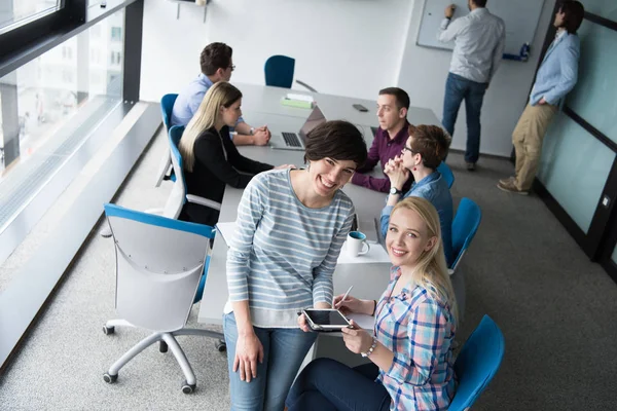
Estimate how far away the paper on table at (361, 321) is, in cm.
245.7
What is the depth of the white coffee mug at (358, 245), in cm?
293.4
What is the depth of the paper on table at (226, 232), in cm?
291.2
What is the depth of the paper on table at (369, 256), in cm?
294.9
